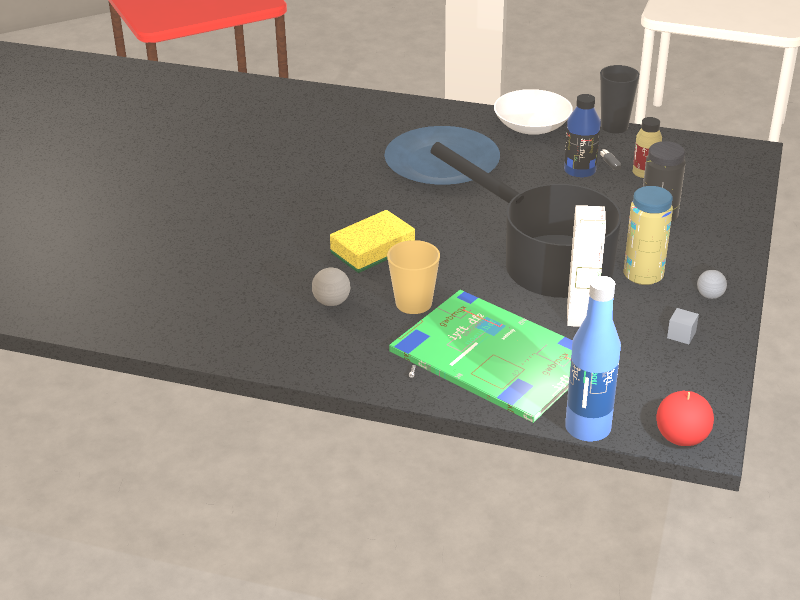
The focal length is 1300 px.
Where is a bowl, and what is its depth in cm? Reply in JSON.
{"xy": [533, 111], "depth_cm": 237.8}
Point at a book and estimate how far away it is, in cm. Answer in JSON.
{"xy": [491, 354], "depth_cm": 180.6}
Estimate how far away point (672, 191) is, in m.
2.04
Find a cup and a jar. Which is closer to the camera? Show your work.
Cup: pixel (617, 97), depth ≈ 227.1 cm
Jar: pixel (648, 235), depth ≈ 189.3 cm
Depths: 189.3 < 227.1
Closer: jar
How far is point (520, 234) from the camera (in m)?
1.90
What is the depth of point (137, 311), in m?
1.91
